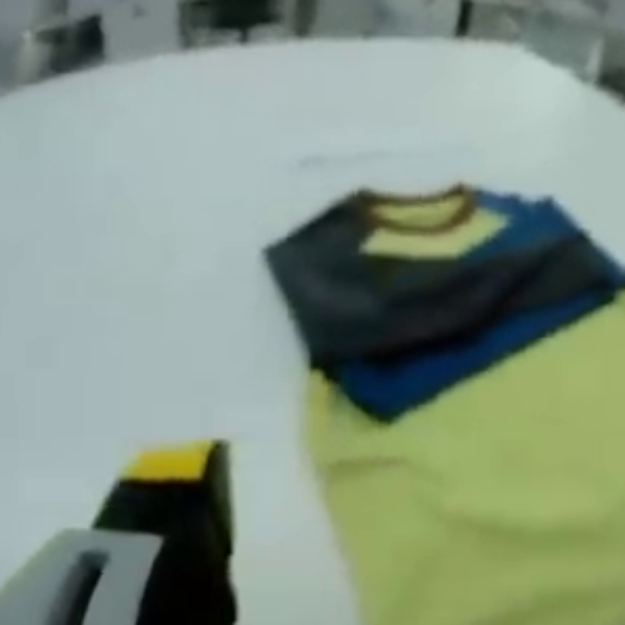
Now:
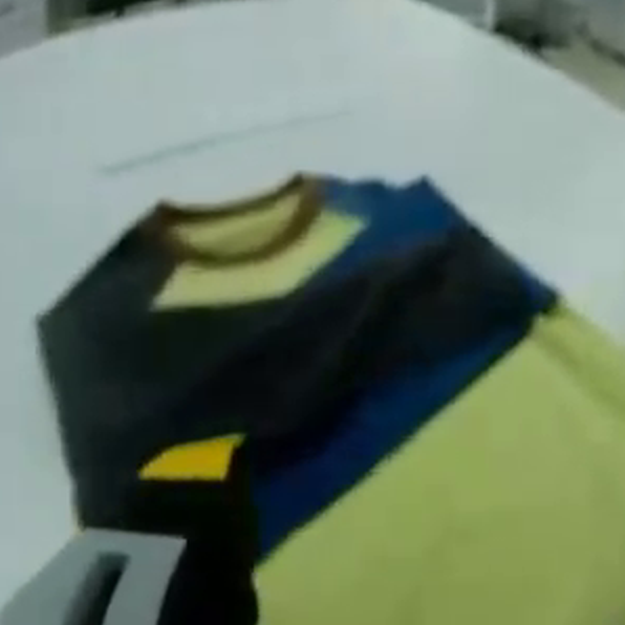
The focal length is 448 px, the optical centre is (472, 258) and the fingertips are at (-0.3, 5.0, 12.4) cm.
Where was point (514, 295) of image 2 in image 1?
[604, 274]
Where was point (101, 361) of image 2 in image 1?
[324, 280]
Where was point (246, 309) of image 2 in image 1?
[426, 261]
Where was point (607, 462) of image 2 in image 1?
out of view
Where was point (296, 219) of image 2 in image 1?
[459, 212]
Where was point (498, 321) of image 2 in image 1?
[591, 289]
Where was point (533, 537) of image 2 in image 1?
[607, 422]
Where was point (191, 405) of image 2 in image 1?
[388, 312]
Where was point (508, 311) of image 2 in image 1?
[599, 283]
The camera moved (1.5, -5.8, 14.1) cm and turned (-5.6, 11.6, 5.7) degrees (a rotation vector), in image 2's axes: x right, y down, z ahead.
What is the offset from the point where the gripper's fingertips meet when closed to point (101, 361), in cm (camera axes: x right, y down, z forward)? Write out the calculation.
In image 1: (324, 280)
Lens distortion: too large to triangulate
Estimated depth ≈ 17.9 cm
Right of the camera ≈ -20.5 cm
Down from the camera ≈ 5.7 cm
Offset = (right, down, depth) − fingertips = (-20.5, 5.7, 17.9) − (-0.3, 5.0, 12.4) = (-20.2, 0.7, 5.5) cm
Would closing now pinch that exact spot? no
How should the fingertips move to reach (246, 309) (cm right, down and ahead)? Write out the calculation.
In image 1: (426, 261)
Lens distortion: too large to triangulate
Estimated depth ≈ 24.4 cm
Right of the camera ≈ -13.6 cm
Down from the camera ≈ 3.1 cm
Offset = (right, down, depth) − fingertips = (-13.6, 3.1, 24.4) − (-0.3, 5.0, 12.4) = (-13.3, -1.9, 12.0) cm
Would closing now pinch that exact spot? no
